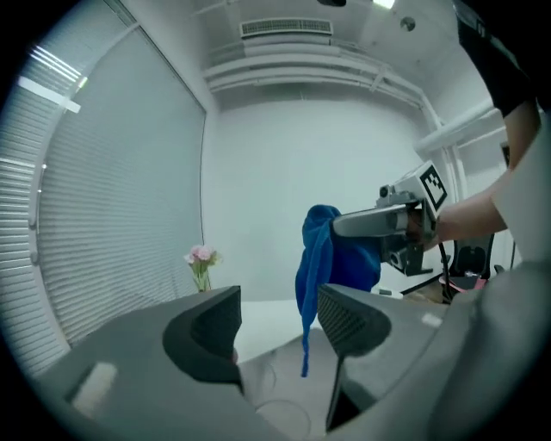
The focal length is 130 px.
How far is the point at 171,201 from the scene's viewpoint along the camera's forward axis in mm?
707

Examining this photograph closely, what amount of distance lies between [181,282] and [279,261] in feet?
2.633

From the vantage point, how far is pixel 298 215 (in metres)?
1.164

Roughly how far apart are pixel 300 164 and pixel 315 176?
0.190 metres

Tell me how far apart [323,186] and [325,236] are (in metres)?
1.138

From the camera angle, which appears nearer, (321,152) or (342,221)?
(342,221)

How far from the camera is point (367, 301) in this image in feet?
0.156

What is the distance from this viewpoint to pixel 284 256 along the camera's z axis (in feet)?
3.792

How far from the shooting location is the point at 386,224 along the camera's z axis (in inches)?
5.02

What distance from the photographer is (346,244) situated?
0.486ft

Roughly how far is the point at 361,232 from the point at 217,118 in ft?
6.143

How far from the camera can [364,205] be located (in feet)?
3.724

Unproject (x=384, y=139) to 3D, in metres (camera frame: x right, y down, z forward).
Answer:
(1.303, -0.991, 1.142)

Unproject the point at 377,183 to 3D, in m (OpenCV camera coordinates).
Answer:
(1.059, -0.398, 1.133)

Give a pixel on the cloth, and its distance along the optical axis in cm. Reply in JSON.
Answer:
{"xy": [320, 257], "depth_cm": 14.1}

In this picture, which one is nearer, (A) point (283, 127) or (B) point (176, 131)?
(B) point (176, 131)

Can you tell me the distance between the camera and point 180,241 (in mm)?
760

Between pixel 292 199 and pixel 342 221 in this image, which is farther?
pixel 292 199
